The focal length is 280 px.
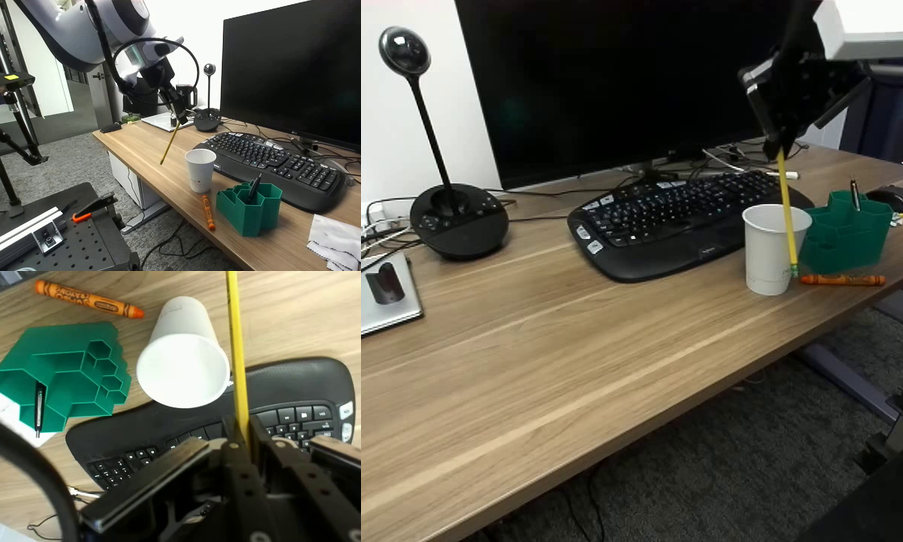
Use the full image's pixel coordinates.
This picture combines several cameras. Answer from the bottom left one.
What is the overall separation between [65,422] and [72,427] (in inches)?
5.34

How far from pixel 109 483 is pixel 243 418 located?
1.436ft

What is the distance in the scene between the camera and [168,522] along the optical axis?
0.10 meters

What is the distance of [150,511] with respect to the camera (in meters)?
0.09

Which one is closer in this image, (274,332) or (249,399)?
(274,332)

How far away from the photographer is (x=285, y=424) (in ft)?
1.33

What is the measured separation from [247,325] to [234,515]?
0.29 meters

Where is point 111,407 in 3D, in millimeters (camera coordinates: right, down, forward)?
(-91, 1, 375)

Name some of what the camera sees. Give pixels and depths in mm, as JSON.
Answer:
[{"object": "tapered white cup", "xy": [184, 354], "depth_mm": 241}, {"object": "slender pencil", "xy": [237, 349], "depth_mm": 166}]

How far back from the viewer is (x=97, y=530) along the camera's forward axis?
3.16 inches

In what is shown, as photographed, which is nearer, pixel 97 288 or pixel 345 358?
pixel 97 288

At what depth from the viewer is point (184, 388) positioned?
0.27 meters

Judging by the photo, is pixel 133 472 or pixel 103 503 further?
pixel 133 472

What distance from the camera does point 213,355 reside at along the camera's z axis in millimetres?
240

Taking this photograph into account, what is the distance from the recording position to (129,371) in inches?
15.43

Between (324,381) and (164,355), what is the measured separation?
24.3 centimetres

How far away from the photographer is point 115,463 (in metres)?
0.49

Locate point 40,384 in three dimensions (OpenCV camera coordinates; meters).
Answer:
(-0.156, -0.025, 0.319)
